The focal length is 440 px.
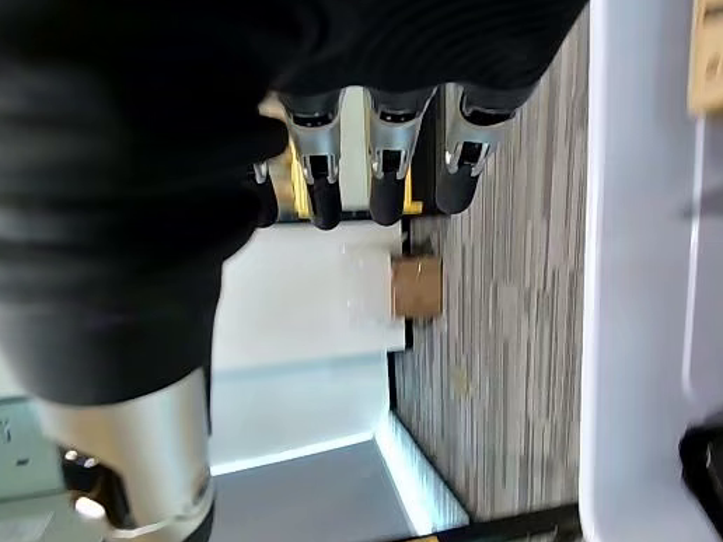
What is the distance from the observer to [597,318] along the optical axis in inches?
10.65

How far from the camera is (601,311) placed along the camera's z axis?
0.885 ft

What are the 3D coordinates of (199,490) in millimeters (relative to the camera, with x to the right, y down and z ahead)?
(-27, 37, 73)

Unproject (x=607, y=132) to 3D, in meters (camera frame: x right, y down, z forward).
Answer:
(0.140, -0.078, 0.254)

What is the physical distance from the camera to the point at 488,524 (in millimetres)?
592

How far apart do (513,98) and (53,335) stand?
91 mm

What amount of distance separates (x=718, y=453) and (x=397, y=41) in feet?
1.08

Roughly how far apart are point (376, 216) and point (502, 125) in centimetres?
7.2

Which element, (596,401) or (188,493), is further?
(596,401)

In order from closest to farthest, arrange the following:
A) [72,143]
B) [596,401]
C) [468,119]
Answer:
[72,143] < [468,119] < [596,401]

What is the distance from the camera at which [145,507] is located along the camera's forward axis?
66 millimetres

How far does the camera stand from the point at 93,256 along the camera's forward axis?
0.172 feet

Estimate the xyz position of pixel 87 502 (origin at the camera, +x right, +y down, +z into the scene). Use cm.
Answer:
(-4.1, 3.5, 6.5)

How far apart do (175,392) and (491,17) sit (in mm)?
71

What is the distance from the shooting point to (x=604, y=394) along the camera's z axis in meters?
0.28

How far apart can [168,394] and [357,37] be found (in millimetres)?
58

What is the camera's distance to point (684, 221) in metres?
0.26

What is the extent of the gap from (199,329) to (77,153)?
0.088 feet

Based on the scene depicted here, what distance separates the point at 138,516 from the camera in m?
0.07

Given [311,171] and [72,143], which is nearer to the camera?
[72,143]

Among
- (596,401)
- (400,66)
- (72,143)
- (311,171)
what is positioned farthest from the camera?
(596,401)

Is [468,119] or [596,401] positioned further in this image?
[596,401]

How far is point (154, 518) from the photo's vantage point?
67 millimetres
